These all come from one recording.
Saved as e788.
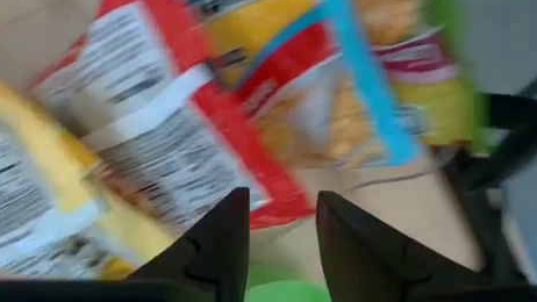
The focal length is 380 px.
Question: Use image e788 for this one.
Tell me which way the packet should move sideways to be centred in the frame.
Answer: Right

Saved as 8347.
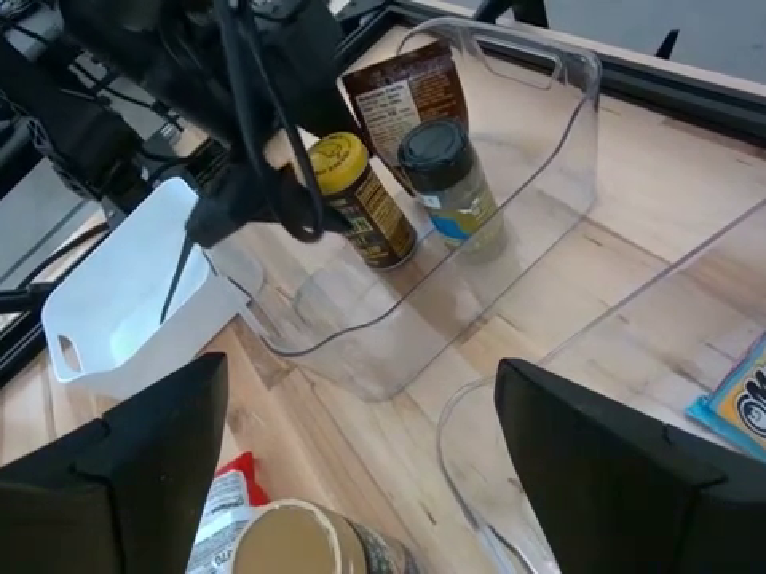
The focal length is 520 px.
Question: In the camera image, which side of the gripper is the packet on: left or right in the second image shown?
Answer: Right

